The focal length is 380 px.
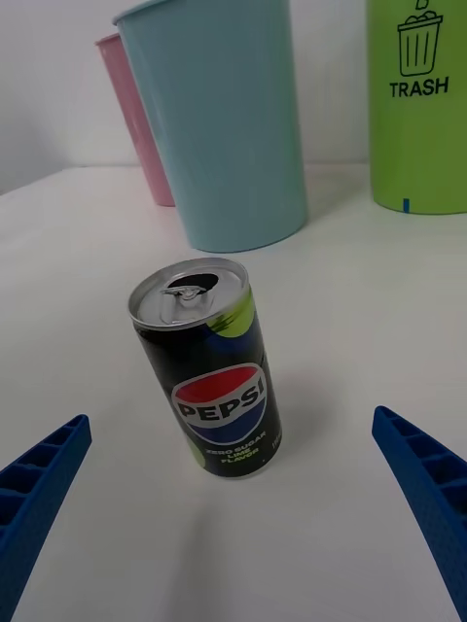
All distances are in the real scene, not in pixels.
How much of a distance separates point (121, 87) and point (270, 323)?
40.8 centimetres

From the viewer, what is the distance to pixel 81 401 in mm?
271

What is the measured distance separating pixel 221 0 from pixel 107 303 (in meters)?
0.270

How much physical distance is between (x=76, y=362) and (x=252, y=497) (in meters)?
0.191

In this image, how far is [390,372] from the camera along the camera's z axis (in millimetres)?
232

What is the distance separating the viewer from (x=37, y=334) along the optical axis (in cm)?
36.0

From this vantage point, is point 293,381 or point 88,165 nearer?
point 293,381

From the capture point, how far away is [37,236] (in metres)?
0.610

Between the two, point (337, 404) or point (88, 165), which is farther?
point (88, 165)

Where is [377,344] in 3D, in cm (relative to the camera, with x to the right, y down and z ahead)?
(9.8, 2.0, 25.4)

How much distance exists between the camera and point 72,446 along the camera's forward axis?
0.413 feet

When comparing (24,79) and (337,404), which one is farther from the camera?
(24,79)

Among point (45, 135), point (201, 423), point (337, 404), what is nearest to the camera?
point (201, 423)

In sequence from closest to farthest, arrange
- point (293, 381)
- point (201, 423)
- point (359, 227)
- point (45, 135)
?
1. point (201, 423)
2. point (293, 381)
3. point (359, 227)
4. point (45, 135)

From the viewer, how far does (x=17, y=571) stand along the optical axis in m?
0.089

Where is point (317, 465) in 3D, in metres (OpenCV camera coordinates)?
(0.045, 0.077, 0.194)

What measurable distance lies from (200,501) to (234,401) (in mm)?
63

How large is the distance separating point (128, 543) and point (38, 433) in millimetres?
112

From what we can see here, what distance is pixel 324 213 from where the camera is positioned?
44.3 cm

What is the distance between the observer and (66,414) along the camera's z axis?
0.263 meters

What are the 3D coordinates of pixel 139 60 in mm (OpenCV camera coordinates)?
(-78, -219, 326)

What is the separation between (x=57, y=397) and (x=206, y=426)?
15.7 centimetres

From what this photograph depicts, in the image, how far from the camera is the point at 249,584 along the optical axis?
0.516ft
